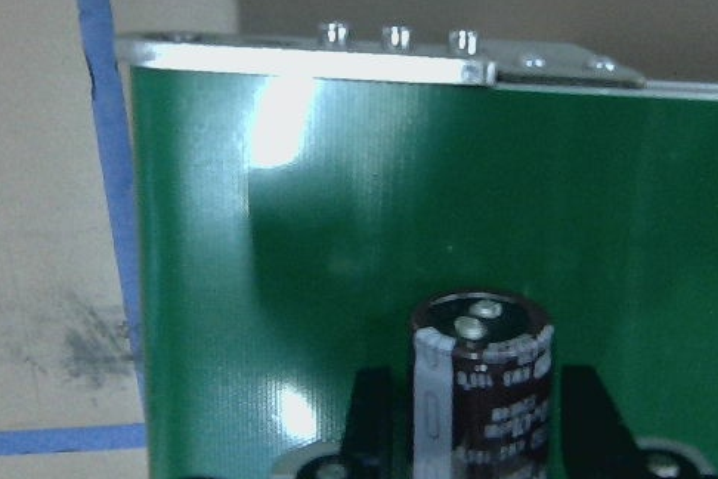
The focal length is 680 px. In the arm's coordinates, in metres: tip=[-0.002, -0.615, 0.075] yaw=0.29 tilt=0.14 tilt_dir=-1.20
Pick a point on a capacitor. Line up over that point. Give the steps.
Capacitor: pixel (480, 340)
Going straight down, the gripper lands at: (473, 407)
Gap right in the picture ≈ -0.001 m
Gap up in the picture ≈ 0.029 m
Picture right, in the arm's axes = (cos(yaw), sin(yaw)) = (cos(0.29), sin(0.29)) = (0.958, 0.286)
Picture up, in the arm's axes = (-sin(yaw), cos(yaw)) = (-0.286, 0.958)
Move = gap right * picture right + gap up * picture up = -0.001 * (0.958, 0.286) + 0.029 * (-0.286, 0.958) = (-0.009, 0.027) m
New position = tip + move = (-0.002, -0.615) + (-0.009, 0.027) = (-0.011, -0.588) m
Distance to move = sqrt((-0.009)^2 + 0.027^2) = 0.028 m
Lined up to begin with (within 0.02 m)? 0.028 >= 0.02, so no
